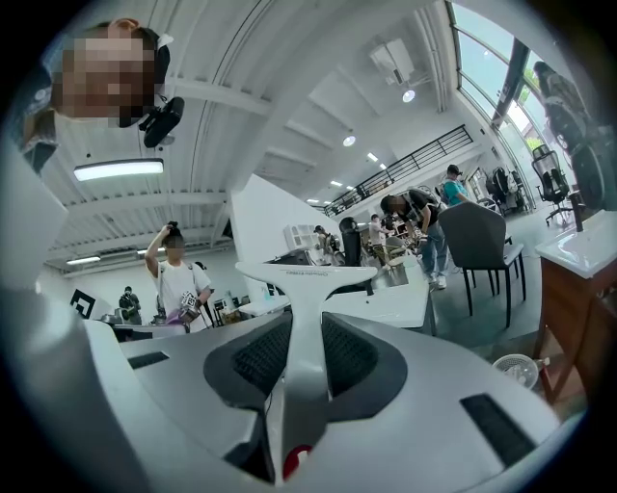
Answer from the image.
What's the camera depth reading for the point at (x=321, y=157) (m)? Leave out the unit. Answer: 6.9
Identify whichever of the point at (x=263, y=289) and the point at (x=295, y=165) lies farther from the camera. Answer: point at (x=295, y=165)
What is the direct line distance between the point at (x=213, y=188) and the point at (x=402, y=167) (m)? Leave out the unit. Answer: 6.5
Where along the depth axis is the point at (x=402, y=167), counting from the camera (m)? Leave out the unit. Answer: 5.0
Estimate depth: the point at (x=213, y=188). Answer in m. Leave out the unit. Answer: 2.3
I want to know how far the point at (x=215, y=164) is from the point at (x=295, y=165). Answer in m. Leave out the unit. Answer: 5.7
